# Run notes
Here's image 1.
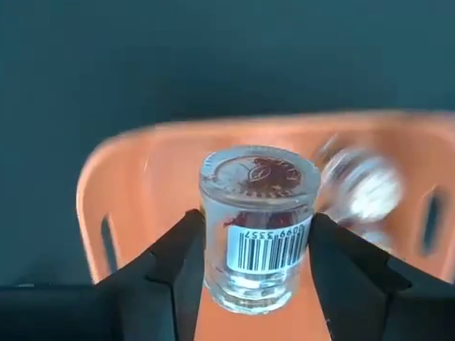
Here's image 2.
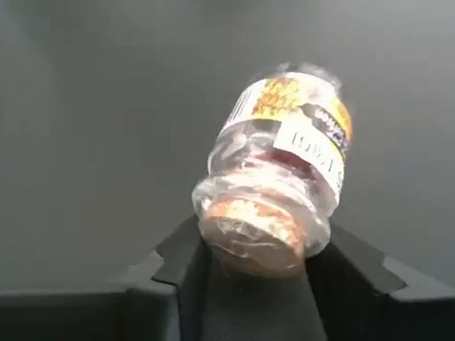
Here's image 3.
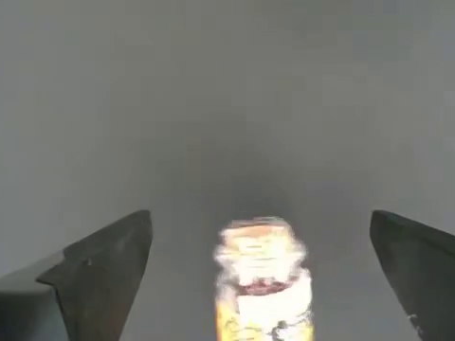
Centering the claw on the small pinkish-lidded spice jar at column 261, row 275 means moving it 0.0cm left and 1.6cm down.
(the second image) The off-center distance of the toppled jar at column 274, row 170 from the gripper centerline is 0.1cm right.
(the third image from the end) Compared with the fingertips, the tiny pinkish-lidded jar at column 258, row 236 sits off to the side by 0.3cm left.
